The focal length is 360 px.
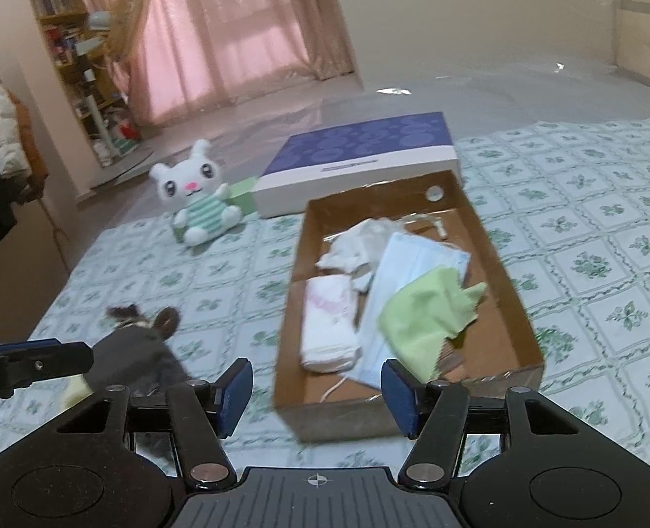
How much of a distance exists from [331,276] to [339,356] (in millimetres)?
112

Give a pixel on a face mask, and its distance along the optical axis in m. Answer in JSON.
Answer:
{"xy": [406, 263], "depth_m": 0.393}

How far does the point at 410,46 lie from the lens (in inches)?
46.90

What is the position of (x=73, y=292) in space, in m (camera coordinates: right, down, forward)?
(-0.532, 0.056, 0.648)

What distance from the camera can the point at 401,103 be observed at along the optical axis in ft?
3.355

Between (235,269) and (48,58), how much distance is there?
1872 mm

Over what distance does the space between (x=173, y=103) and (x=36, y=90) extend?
36.13 inches

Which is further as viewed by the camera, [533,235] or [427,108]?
[427,108]

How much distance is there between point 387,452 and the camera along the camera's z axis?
0.276 m

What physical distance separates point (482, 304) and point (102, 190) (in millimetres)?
1759

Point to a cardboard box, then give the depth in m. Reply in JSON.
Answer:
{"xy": [510, 293], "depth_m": 0.304}

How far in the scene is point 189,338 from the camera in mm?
459

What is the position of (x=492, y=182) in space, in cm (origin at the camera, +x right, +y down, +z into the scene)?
(27.2, -13.3, 54.4)

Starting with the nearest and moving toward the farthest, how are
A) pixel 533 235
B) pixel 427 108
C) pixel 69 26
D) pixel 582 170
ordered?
1. pixel 533 235
2. pixel 582 170
3. pixel 427 108
4. pixel 69 26

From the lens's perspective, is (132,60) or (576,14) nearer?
(576,14)

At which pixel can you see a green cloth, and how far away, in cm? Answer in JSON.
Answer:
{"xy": [421, 317], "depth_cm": 34.1}

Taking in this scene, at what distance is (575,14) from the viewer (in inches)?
39.53

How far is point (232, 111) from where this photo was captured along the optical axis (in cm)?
183.7

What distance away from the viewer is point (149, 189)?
1.021 metres

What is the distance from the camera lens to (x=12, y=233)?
3.843 feet
